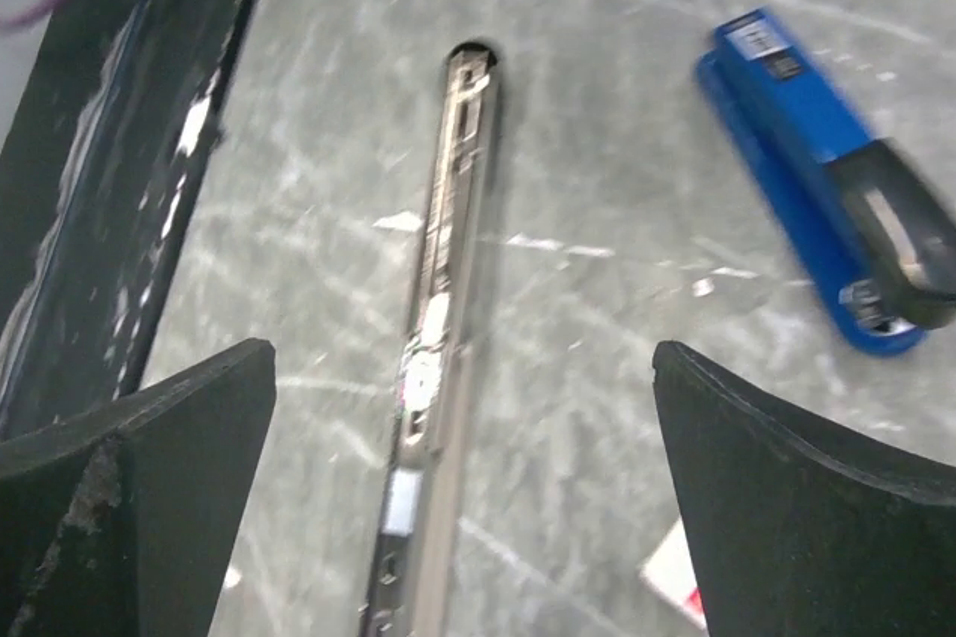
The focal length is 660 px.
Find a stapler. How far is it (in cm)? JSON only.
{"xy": [887, 250], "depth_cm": 22.0}
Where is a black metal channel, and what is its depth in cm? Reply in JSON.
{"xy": [57, 295], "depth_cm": 33.8}
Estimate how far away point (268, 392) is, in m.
0.149
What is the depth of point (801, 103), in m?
0.250
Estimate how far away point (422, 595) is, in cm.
27.2
